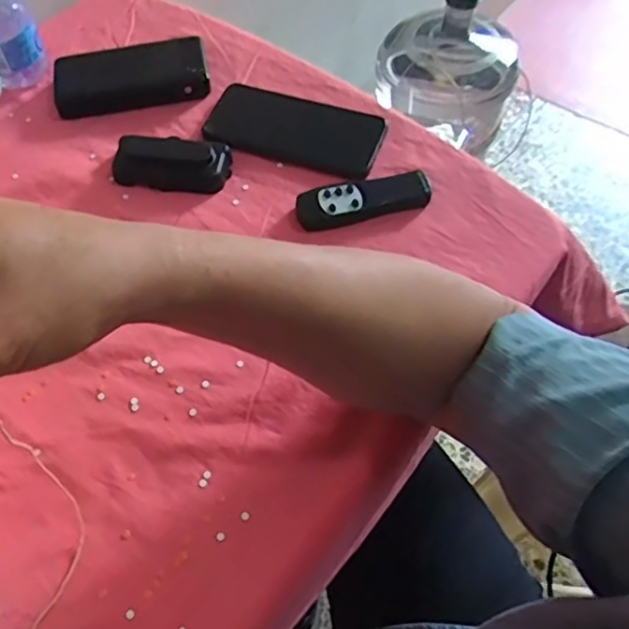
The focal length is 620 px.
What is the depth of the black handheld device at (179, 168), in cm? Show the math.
Edges: (112, 161), (231, 169)
Physical size across the line of sight ≈ 10.9 cm
Size in the image = √((231 − 112)² + (169 − 161)²) = 119 px
Distance from the camera = focal length × physical size ÷ size in the image = 620 × 10.9 ÷ 119 = 56.8 cm
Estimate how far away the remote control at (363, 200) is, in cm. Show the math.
Edges: (295, 214), (431, 187)
Physical size across the line of sight ≈ 11.9 cm
Size in the image = √((431 − 295)² + (214 − 187)²) = 139 px
Distance from the camera = focal length × physical size ÷ size in the image = 620 × 11.9 ÷ 139 = 53.1 cm
